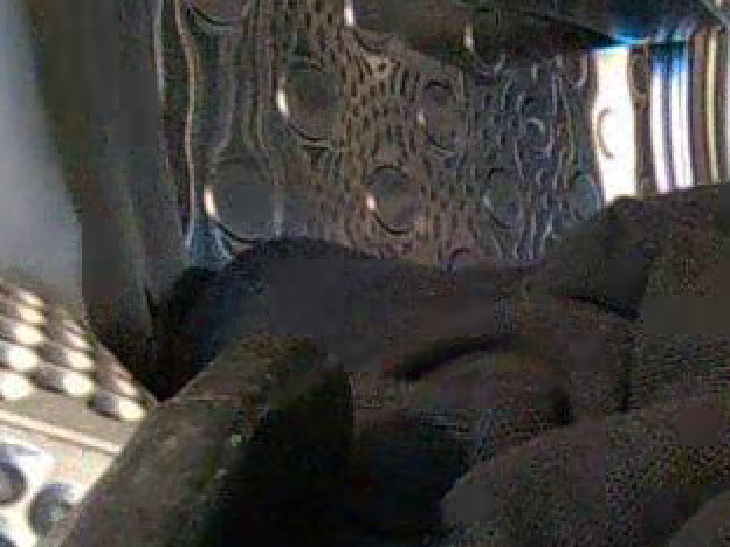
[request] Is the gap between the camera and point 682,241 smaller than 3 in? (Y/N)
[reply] N
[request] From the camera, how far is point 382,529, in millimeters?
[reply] 91 mm
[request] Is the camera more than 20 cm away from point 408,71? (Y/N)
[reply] Y
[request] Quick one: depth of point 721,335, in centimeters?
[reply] 10.8 cm
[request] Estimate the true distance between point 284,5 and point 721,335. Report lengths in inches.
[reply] 8.0 in
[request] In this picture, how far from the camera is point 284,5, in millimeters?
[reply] 282 mm
